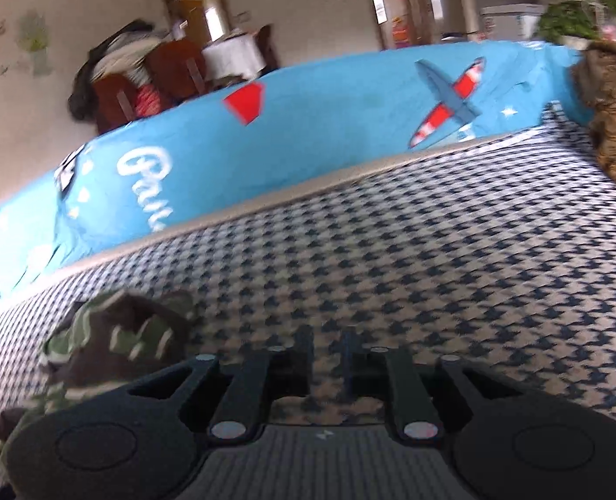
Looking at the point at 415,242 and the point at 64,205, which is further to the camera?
the point at 64,205

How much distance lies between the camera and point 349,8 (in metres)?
3.059

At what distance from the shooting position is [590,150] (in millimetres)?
378

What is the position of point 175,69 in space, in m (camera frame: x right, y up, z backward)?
(-0.685, 0.919, -1.384)

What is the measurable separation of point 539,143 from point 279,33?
12.327 ft

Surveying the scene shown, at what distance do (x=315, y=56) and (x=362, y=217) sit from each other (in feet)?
12.157

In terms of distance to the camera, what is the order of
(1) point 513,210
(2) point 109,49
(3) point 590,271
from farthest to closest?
1. (2) point 109,49
2. (1) point 513,210
3. (3) point 590,271

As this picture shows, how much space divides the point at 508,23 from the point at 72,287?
206.5 centimetres

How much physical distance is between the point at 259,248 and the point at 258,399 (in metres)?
0.335

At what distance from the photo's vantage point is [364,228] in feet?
1.242

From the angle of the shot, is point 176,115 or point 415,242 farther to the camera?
point 176,115

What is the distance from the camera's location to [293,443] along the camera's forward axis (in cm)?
5.3

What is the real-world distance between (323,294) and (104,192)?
1.257 ft

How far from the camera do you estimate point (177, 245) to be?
0.453 meters

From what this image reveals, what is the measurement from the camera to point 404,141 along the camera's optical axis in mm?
453

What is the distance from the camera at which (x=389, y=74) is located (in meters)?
0.426

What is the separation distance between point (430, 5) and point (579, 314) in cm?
280.7

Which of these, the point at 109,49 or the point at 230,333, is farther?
the point at 109,49

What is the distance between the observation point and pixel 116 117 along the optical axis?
1471 millimetres

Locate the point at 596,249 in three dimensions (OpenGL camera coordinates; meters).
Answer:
(0.306, 0.003, -0.247)

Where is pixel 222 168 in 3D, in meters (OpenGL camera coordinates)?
(-0.122, 0.117, -0.447)

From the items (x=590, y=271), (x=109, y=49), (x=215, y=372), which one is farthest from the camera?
(x=109, y=49)

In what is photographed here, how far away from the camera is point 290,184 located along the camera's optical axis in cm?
46.1
